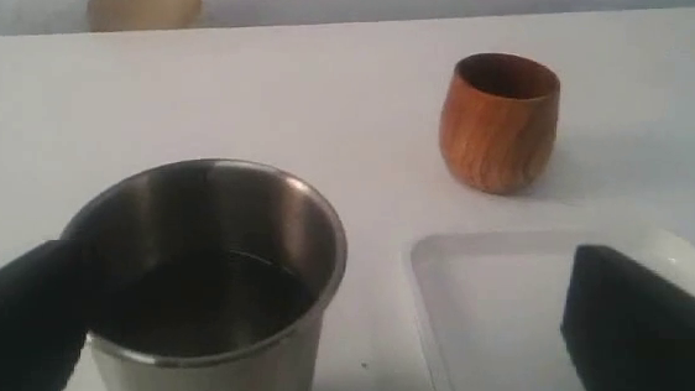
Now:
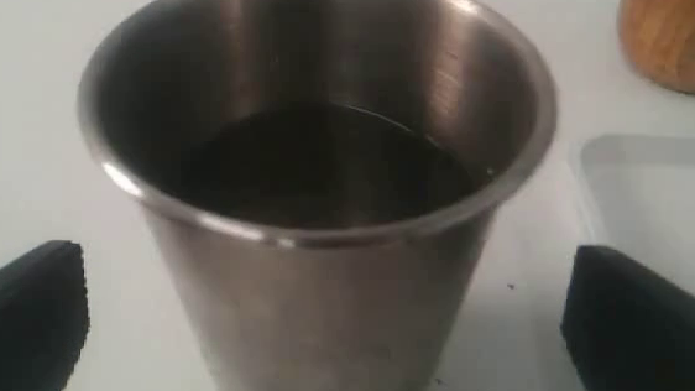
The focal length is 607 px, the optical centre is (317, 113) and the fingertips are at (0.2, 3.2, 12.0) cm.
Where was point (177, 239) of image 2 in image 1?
[111, 367]
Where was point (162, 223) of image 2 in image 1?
[102, 356]
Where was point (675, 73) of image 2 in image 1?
[479, 180]
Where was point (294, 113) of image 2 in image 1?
[192, 261]
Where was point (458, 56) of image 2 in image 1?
[296, 218]
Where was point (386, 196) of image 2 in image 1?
[254, 314]
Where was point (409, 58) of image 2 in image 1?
[268, 219]
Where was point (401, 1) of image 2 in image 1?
[259, 183]
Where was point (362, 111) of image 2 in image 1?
[238, 253]
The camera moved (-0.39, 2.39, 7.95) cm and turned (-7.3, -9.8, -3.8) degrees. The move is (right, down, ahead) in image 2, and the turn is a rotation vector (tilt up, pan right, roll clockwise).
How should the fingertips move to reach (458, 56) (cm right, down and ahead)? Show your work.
Same point in image 1: (296, 218)
Lens distortion: small
Corrected for the turn = (296, 218) rotated by (7.3, 9.8, 3.8) degrees = (396, 142)
Parallax in y = 142 − 56 = 86 px
Pixels from centre = 142 − 113 = 29 px
Depth = (focal length × move down − pixels from centre × move ahead) / parallax = (607 × 2.39 − 29 × 7.95) / 86 = (1450.73 − 230.55) / 86 = 1220.18 / 86 = 14.2 cm
Right of the camera = (x − centre x) × depth / focal length = (458 − 317) × 14.2 / 607 = 3.3 cm
Down from the camera = (y − centre y) × depth / focal length = (56 − 113) × 14.2 / 607 = -1.3 cm
Offset = (right, down, depth) − fingertips = (3.3, -1.3, 14.2) − (0.2, 3.2, 12.0) = (3.1, -4.5, 2.2) cm
Is that point where the fingertips would close? no
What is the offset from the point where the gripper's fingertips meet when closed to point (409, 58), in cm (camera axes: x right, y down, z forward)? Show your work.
Same point in image 1: (268, 219)
Lens distortion: small
Corrected for the turn = (268, 219) rotated by (7.3, 9.8, 3.8) degrees = (368, 141)
Parallax in y = 141 − 58 = 83 px
Pixels from centre = 141 − 113 = 28 px
Depth = (focal length × move down − pixels from centre × move ahead) / parallax = (607 × 2.39 − 28 × 7.95) / 83 = (1450.73 − 222.6) / 83 = 1228.13 / 83 = 14.8 cm
Right of the camera = (x − centre x) × depth / focal length = (409 − 317) × 14.8 / 607 = 2.2 cm
Down from the camera = (y − centre y) × depth / focal length = (58 − 113) × 14.8 / 607 = -1.3 cm
Offset = (right, down, depth) − fingertips = (2.2, -1.3, 14.8) − (0.2, 3.2, 12.0) = (2.0, -4.5, 2.8) cm
Is that point where the fingertips would close? no
